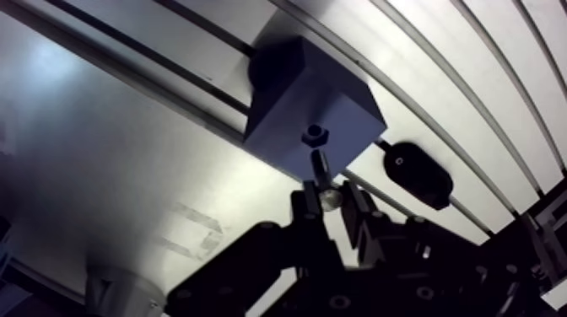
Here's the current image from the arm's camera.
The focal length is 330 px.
### If I'm looking through this camera, how far away is the blue-grey block at (312, 105), in cm?
It's about 21.0 centimeters away.

### Please verify whether the lens is less than 21 centimeters from pixel (196, 118). True or false?
false

### What's the distance from my viewpoint to pixel (203, 57), in cm?
It's roughly 26.3 centimeters from the lens.

### Which one is more in the foreground, pixel (455, 33) or pixel (159, 190)?
That would be pixel (455, 33).

### How far away from the viewer does pixel (531, 104) sit, in cm?
27.2 centimeters.

### For this image, determine the depth of pixel (369, 24). [cm]
23.6 centimeters or so.

### Between the blue-grey block at (312, 105) and pixel (531, 104), how far is it, in cm?
Close to 27.4 centimeters.

### the camera and pixel (93, 154) more than 50 centimeters apart? True or false?
false

